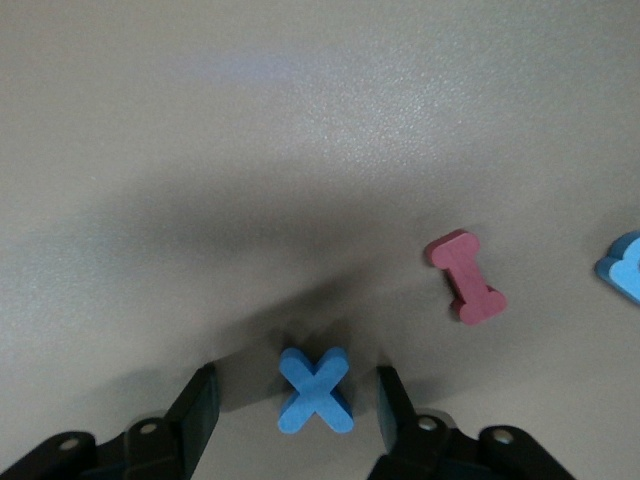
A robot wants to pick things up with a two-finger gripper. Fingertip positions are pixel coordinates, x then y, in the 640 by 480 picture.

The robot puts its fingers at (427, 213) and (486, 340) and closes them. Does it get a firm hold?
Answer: Yes

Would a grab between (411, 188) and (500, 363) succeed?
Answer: Yes

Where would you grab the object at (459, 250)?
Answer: [[387, 218], [534, 332]]

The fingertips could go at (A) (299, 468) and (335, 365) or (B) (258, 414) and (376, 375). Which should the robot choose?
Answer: B

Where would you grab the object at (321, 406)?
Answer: [[248, 387], [379, 385]]

